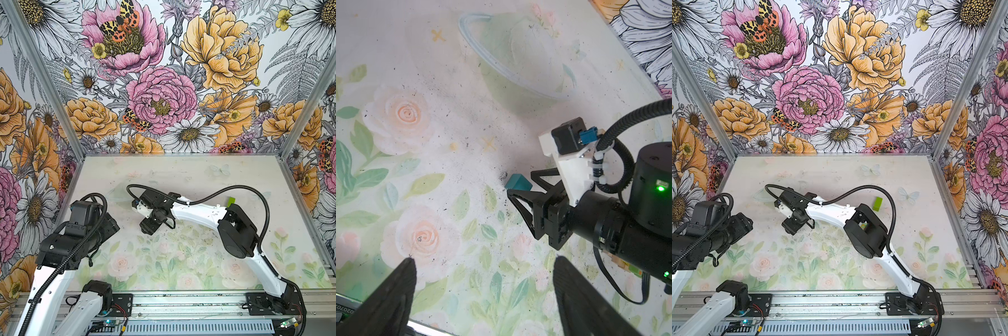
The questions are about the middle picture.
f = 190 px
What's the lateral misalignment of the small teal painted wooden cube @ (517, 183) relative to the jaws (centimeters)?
Right 5.6 centimeters
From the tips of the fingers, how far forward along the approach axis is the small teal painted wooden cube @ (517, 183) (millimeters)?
209 millimeters
